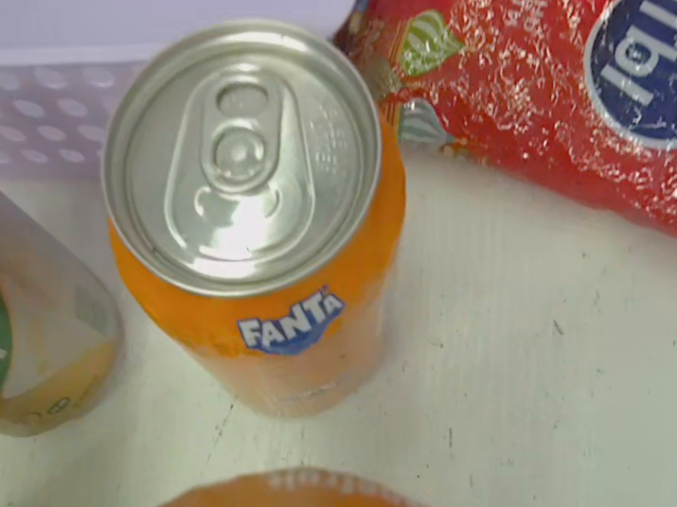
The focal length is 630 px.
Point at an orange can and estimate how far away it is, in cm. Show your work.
Location: (252, 157)
Opposite edges: (110, 218), (402, 218)
Size in pixels = 402 − 110 = 292 px
Physical size ≈ 5.8 cm
Distance from the camera = focal length × physical size / size in pixels = 630 × 5.8 / 292 = 12.5 cm
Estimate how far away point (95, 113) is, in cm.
19.9
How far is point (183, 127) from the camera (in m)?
0.13
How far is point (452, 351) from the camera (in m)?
0.22
